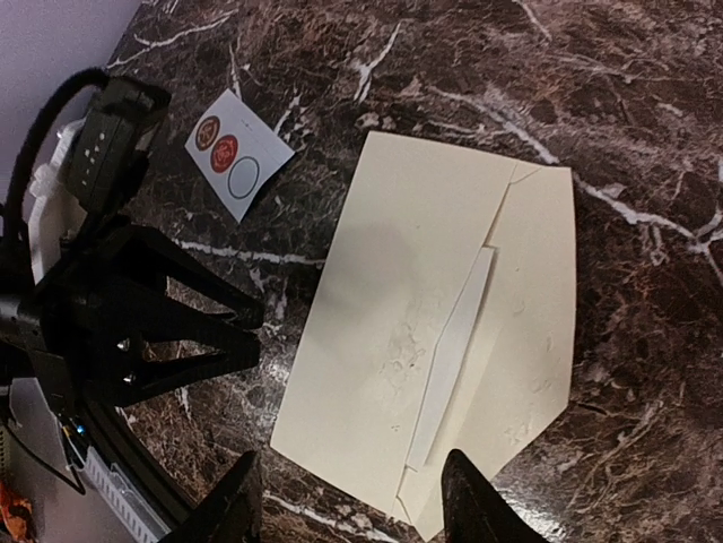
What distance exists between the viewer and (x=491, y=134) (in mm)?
204

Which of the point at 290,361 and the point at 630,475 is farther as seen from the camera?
the point at 290,361

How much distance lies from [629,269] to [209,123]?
0.326 meters

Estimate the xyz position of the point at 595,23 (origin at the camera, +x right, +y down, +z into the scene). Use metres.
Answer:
(0.157, -0.159, 0.177)

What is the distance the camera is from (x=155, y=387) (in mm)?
161

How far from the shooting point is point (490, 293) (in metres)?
0.195

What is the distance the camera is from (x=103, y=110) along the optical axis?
111 mm

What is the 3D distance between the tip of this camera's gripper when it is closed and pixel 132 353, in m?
0.116

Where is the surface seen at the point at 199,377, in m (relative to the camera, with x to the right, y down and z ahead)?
(-0.072, 0.050, 0.170)

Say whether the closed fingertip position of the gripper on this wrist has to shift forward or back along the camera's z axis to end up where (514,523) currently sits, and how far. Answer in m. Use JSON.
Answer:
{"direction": "back", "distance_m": 0.035}

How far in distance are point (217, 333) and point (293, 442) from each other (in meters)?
0.114

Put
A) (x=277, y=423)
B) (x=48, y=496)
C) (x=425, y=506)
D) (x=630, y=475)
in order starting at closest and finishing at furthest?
(x=630, y=475)
(x=425, y=506)
(x=277, y=423)
(x=48, y=496)

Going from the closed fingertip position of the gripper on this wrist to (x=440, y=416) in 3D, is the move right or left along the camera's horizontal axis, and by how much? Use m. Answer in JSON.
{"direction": "right", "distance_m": 0.048}

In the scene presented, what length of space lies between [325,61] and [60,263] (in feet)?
0.739

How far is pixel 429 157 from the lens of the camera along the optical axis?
21.8 centimetres

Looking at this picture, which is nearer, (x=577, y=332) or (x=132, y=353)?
(x=132, y=353)

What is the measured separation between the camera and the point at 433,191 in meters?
0.215

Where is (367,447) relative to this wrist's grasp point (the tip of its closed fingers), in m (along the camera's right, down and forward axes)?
(0.010, 0.052, 0.120)

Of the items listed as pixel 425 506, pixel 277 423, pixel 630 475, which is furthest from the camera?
pixel 277 423

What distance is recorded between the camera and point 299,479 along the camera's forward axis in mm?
232

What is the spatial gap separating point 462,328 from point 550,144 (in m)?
0.114

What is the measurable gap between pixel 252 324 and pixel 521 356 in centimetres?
14.0

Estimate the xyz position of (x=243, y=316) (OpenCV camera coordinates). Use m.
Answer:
(-0.056, 0.023, 0.194)

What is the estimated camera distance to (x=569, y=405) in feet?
0.558

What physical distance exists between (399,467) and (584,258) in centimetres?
15.4

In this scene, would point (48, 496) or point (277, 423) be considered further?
point (48, 496)

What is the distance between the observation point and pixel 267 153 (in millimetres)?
270
